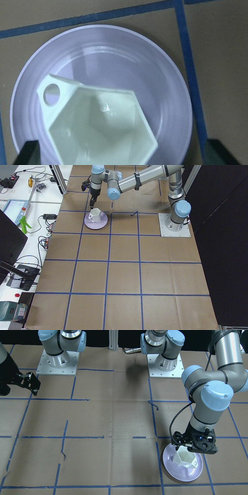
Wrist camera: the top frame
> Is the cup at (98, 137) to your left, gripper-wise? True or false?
True
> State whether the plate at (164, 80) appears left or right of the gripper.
Right
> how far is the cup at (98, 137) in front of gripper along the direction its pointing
13.9 centimetres
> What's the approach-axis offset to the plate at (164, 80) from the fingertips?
13.8 centimetres
